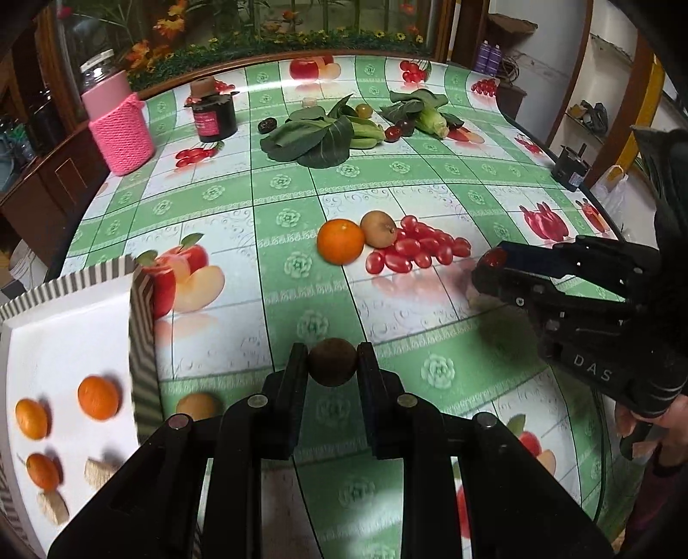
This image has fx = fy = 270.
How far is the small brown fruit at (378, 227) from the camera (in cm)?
19.4
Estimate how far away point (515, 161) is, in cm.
31.0
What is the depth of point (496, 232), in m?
0.215
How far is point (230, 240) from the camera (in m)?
0.200
